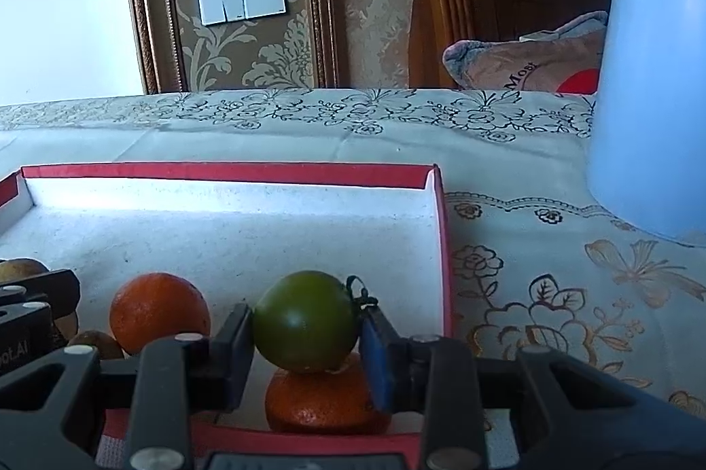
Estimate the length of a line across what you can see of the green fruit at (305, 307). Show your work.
Actual size ≈ 2.9 cm
Opposite edges: (305, 271), (305, 372)
Size in the image = 372 - 271 = 101 px
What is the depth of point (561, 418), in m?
0.062
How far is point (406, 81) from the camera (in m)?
1.249
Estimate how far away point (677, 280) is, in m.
0.221
